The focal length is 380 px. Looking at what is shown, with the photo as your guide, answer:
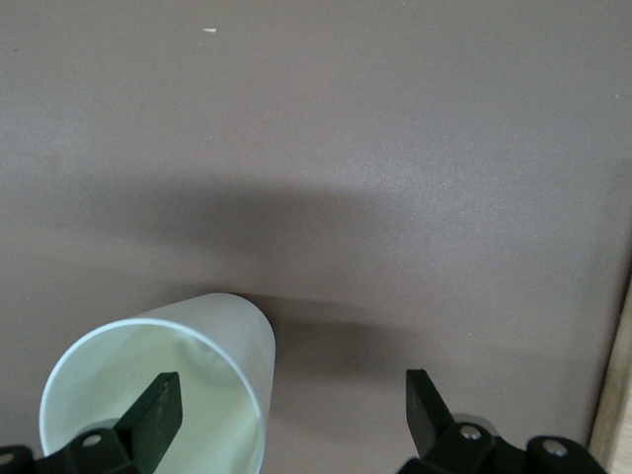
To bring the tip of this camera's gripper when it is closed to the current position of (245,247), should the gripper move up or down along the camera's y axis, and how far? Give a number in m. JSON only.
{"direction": "up", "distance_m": 0.055}

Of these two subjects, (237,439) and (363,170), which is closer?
(237,439)

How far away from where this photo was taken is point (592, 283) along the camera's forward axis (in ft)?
0.618

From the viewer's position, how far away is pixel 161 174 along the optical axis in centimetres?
19.7

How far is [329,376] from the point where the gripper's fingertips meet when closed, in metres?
0.043

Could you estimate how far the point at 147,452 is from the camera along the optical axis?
12.0 cm

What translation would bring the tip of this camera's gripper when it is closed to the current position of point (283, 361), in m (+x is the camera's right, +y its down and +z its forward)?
(-0.007, 0.006, 0.038)

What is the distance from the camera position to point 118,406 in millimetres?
152

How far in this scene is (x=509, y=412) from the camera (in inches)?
7.74

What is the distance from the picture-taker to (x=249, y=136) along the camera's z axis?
19.3cm

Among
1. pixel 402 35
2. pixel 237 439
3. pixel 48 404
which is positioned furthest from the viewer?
pixel 402 35

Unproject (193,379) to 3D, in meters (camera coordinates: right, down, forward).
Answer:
(-0.068, 0.076, 0.206)

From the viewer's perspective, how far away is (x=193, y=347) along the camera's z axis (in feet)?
0.670

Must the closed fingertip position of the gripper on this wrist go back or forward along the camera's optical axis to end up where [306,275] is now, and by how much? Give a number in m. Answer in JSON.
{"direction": "forward", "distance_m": 0.033}

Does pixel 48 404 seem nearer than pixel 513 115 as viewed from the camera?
Yes

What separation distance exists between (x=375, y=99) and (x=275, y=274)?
3.98 inches

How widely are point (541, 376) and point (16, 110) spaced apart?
306mm

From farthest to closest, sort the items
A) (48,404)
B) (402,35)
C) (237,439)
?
(402,35) > (237,439) > (48,404)

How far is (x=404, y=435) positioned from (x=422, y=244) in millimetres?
102

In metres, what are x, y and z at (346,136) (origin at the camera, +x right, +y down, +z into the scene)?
(0.014, -0.051, 0.190)

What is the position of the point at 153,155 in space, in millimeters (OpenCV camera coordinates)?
(-85, -43, 197)

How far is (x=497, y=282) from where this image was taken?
19.1 cm

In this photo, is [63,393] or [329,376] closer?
[63,393]

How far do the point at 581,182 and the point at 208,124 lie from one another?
0.186 m

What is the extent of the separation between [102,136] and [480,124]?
0.192 meters

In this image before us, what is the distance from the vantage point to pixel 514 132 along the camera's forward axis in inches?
7.27

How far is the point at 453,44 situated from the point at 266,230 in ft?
0.423
